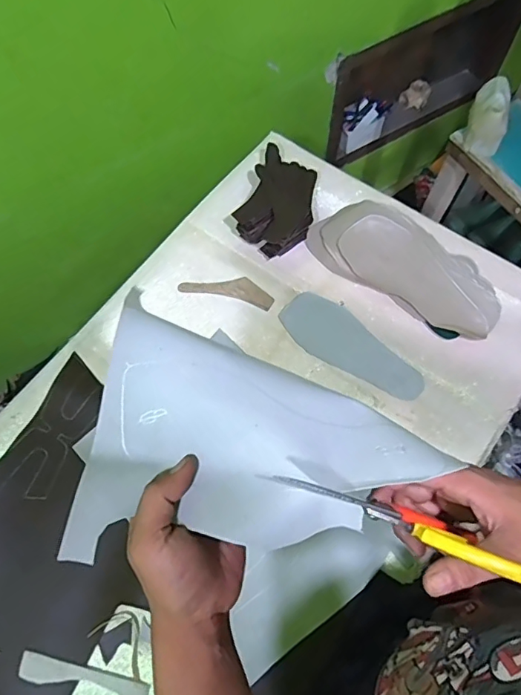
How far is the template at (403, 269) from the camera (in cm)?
80.7
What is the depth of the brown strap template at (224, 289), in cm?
82.1
